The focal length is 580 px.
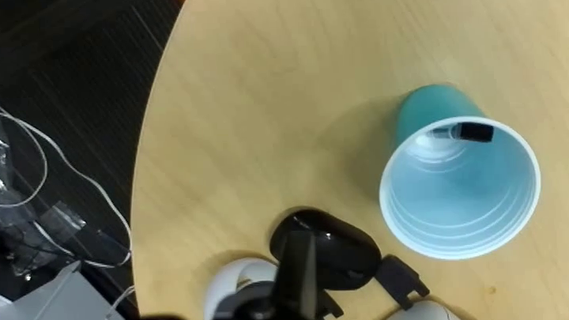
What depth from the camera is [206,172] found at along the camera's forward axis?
1.517 ft

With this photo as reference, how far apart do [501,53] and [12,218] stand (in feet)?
3.89

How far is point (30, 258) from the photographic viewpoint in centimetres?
136.7

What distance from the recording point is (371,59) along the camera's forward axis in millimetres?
419

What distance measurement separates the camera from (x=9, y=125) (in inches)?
49.15

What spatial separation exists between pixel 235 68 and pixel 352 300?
8.85 inches

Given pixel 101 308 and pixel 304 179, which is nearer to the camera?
pixel 304 179

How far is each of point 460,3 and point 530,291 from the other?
0.26 meters

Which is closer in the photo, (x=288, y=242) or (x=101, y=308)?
(x=288, y=242)

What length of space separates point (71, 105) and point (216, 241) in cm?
83.5

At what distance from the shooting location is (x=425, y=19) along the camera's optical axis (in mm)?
403

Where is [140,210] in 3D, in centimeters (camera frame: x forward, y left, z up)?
(48.0, 11.3, -4.1)

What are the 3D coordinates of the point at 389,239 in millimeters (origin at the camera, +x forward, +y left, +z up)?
(473, -87, -67)

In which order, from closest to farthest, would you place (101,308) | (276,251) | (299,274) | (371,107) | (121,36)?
(299,274) < (371,107) < (276,251) < (121,36) < (101,308)

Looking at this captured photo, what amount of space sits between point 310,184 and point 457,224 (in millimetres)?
132

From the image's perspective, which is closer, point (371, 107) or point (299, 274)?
point (299, 274)

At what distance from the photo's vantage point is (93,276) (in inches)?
53.75

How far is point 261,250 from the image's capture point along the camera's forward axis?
1.602ft

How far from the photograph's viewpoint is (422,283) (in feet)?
1.60

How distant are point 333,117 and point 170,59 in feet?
0.40

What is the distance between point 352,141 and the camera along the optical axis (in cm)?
44.4

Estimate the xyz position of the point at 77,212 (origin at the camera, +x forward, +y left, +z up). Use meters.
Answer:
(1.313, 0.438, -0.116)

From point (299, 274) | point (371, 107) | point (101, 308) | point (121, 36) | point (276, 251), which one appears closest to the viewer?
point (299, 274)
